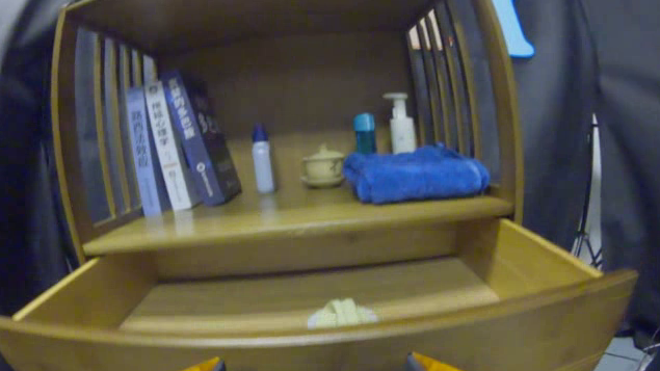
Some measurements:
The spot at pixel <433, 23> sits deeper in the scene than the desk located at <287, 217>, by 14.8 centimeters.
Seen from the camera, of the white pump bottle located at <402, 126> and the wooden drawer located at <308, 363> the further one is the white pump bottle.
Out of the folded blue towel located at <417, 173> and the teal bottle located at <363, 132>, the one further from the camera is the teal bottle.
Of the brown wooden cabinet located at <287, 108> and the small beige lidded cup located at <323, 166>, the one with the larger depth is the brown wooden cabinet.
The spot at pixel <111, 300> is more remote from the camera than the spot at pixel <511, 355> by 17.6 centimeters.
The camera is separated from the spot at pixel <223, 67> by 65.4 centimeters.
